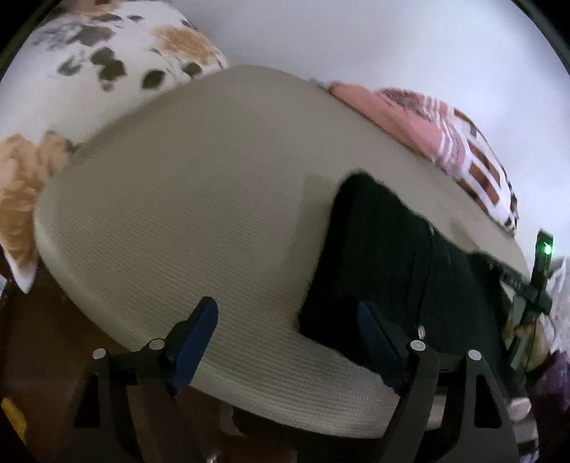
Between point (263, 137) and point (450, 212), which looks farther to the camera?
point (450, 212)

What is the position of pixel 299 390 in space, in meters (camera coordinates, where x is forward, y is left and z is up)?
(0.125, -0.010, -0.104)

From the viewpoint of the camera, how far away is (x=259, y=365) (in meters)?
0.128

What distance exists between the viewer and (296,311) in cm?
15.6

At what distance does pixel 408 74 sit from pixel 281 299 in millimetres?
654

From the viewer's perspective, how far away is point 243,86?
1.057 feet

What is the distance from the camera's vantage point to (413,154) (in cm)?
39.2

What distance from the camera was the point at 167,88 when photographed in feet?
0.844

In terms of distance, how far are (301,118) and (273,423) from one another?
0.377 meters

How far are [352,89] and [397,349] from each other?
20.87 inches

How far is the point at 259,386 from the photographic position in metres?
0.121

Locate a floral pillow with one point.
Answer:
[107, 64]

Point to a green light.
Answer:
(547, 249)

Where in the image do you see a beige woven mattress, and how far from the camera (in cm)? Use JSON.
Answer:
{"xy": [200, 199], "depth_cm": 18.0}

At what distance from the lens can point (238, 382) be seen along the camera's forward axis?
0.388ft

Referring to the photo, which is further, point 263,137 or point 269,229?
point 263,137

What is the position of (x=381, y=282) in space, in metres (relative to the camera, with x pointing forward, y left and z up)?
(0.146, -0.069, -0.031)

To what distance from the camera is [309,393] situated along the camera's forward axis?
4.94 inches

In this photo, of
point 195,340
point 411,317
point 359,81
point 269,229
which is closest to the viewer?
point 195,340

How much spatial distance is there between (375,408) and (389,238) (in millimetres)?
142
